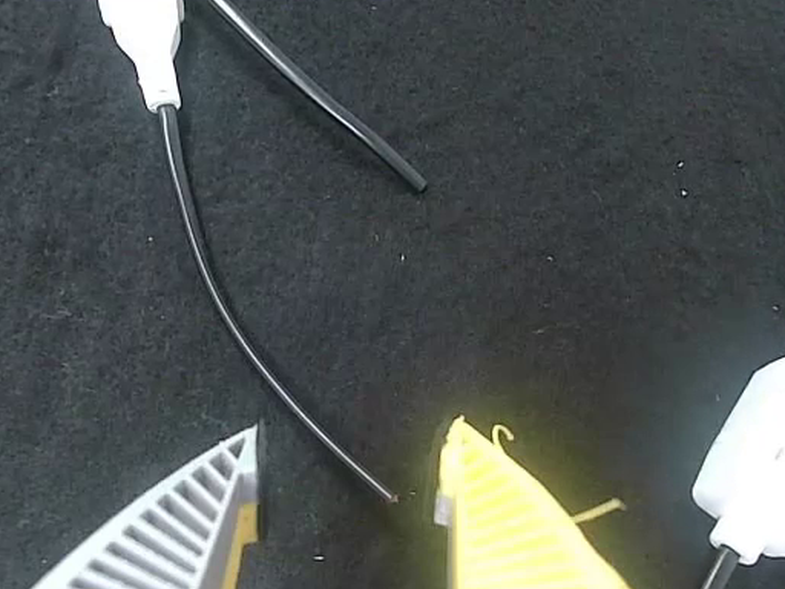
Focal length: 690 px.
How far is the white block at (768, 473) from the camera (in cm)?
18.6
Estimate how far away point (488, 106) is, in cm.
21.6
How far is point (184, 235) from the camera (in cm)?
18.7
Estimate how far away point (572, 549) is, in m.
0.091
